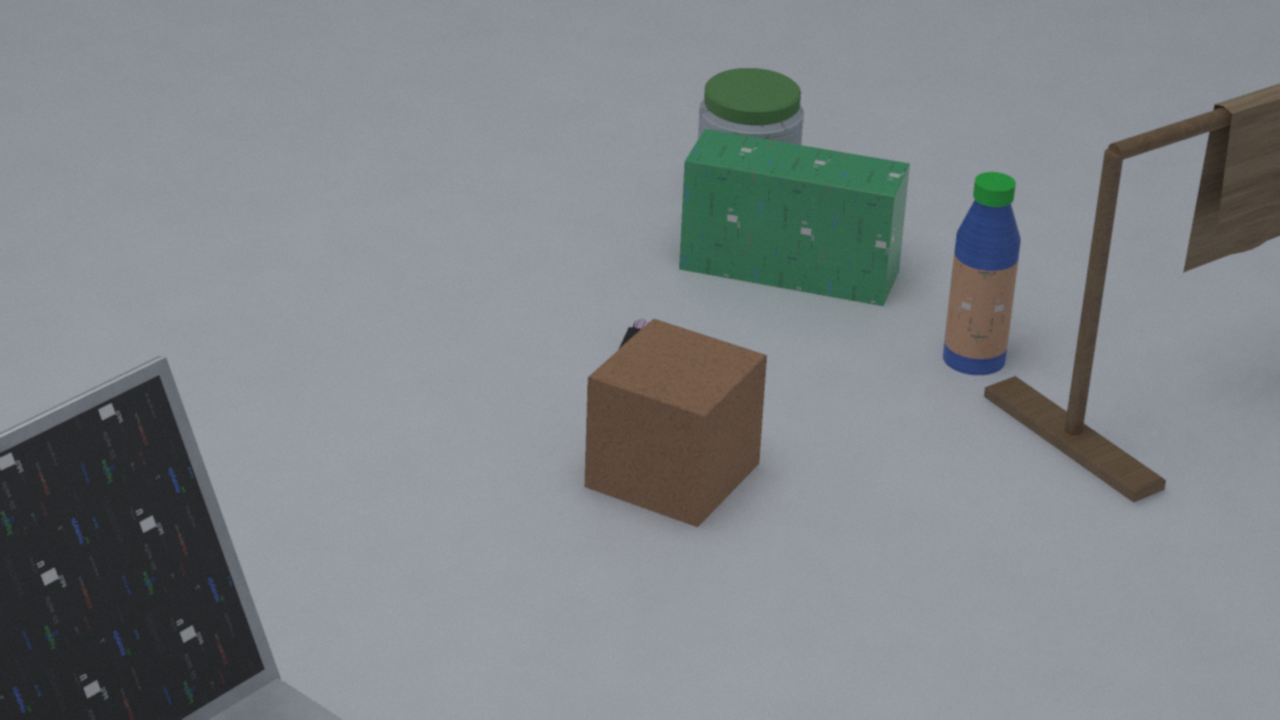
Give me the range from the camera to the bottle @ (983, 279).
Somewhere near 197 centimetres.
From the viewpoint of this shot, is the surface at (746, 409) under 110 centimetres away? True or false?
False
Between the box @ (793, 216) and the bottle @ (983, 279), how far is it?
Roughly 18 centimetres in a straight line.
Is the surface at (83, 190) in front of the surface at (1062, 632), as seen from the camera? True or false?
False
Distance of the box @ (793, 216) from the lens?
Somewhere near 207 centimetres.
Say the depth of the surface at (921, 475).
Roughly 190 centimetres.
